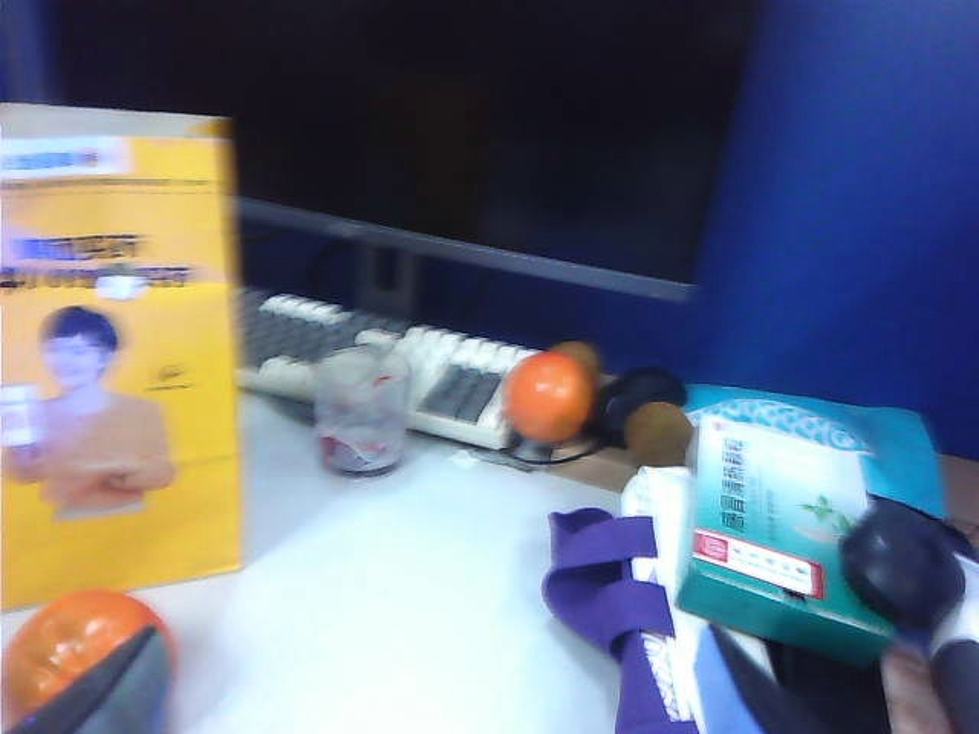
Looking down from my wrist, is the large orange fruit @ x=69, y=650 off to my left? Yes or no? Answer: Yes
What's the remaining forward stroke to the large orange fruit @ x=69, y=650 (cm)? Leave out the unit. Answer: 13.6
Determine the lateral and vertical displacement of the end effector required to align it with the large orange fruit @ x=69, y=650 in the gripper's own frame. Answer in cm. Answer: left by 18.8, down by 19.4
